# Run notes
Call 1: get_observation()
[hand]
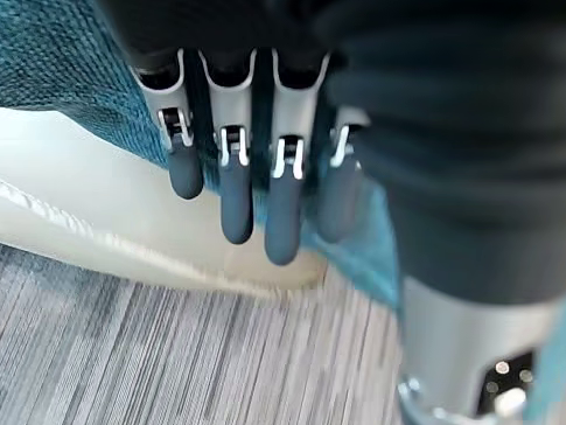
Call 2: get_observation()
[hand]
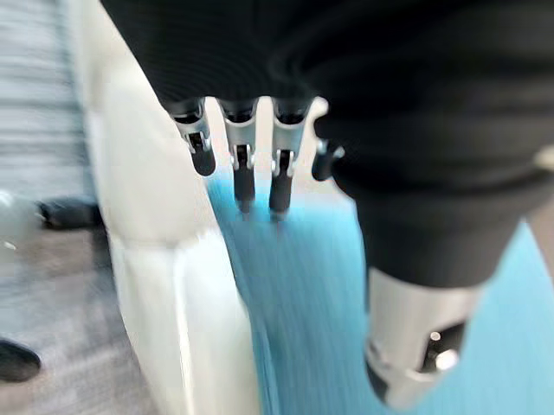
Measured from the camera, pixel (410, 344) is 6.0 centimeters away.
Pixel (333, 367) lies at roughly 14.8 centimeters from the camera.
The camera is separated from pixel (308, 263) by 15.6 centimeters.
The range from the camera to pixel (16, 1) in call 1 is 9.0 centimeters.
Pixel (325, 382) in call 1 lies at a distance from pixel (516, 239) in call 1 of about 98.8 centimeters.
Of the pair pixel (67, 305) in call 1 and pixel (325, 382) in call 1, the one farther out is pixel (325, 382) in call 1.
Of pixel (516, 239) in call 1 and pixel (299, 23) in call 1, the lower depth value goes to pixel (516, 239) in call 1.
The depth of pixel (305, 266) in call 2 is 15.5 centimeters.
